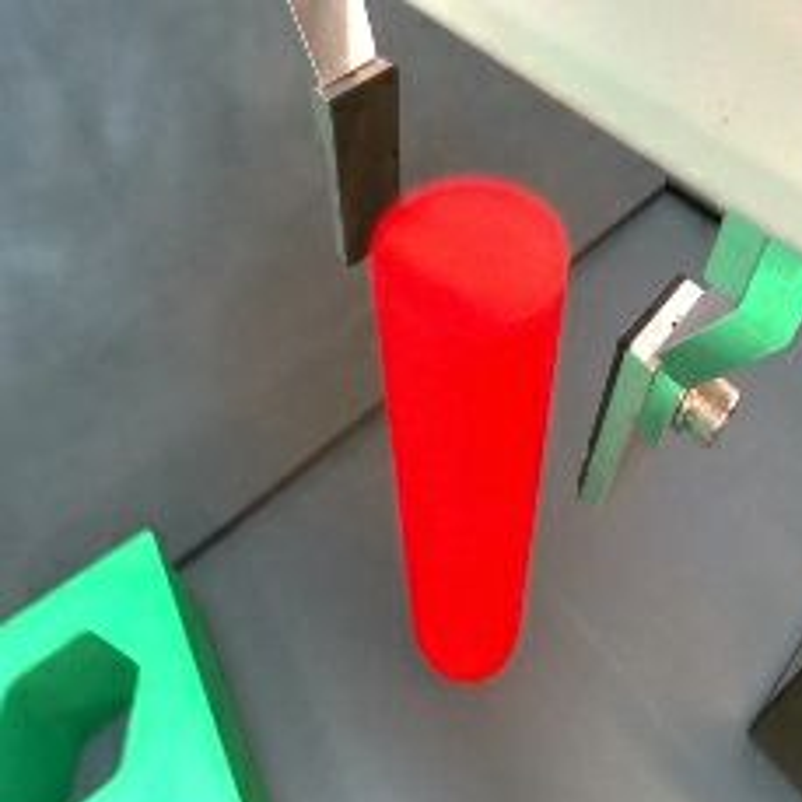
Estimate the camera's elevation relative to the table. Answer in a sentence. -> The camera is at 23.5 cm.
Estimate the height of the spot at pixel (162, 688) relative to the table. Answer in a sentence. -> Its height is 5.0 cm.
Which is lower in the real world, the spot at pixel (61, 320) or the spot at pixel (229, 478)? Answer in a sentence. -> The spot at pixel (229, 478) is lower.
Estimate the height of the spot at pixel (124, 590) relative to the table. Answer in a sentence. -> It's 5.0 cm up.
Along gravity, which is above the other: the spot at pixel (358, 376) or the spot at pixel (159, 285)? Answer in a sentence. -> It's the spot at pixel (159, 285).
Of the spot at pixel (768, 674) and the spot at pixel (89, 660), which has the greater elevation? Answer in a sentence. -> The spot at pixel (89, 660) is higher.
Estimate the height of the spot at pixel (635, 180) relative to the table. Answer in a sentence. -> Its height is 1.6 cm.
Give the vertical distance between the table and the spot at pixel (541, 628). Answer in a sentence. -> It's 0.0 cm up.
